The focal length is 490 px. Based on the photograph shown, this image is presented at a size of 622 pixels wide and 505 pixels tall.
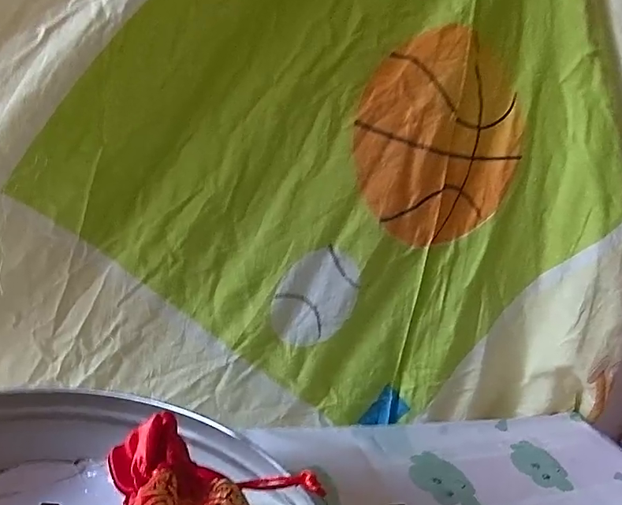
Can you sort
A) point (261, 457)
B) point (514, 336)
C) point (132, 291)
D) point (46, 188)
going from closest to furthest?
point (261, 457)
point (46, 188)
point (132, 291)
point (514, 336)

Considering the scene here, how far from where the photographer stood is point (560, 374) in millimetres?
379

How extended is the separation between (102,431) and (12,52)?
23.2 centimetres

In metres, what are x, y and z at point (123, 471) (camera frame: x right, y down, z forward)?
(-0.074, 0.086, 0.168)

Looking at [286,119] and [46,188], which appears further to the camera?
[286,119]

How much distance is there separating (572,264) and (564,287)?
20 mm

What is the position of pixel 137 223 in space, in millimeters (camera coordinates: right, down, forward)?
(-108, -22, 296)

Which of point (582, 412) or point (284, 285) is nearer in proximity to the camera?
point (284, 285)

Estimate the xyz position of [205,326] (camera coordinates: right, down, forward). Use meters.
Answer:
(-0.071, 0.049, 0.317)

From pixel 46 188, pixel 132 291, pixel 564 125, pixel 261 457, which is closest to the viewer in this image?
pixel 261 457

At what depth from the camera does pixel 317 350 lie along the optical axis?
0.337m

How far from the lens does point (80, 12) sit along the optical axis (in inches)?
9.40

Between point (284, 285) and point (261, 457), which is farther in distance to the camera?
point (284, 285)

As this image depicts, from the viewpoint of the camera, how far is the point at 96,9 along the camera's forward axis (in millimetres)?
240

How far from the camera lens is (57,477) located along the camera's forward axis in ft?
0.744

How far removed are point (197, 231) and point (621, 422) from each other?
0.509 m

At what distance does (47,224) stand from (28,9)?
0.142m

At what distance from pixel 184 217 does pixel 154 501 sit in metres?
0.204

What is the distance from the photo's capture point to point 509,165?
0.344m

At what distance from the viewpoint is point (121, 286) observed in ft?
0.986

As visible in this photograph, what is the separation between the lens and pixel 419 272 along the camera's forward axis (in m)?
0.344

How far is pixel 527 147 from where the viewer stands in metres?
0.344
